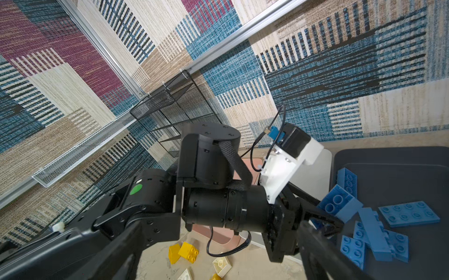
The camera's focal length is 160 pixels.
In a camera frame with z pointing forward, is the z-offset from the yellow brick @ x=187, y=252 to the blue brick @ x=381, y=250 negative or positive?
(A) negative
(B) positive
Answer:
A
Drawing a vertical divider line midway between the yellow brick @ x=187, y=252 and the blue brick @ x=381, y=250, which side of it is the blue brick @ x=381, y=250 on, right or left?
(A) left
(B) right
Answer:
B
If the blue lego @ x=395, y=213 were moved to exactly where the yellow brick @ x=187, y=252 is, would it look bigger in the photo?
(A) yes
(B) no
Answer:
B
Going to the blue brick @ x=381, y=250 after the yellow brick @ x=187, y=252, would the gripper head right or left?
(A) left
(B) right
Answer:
B
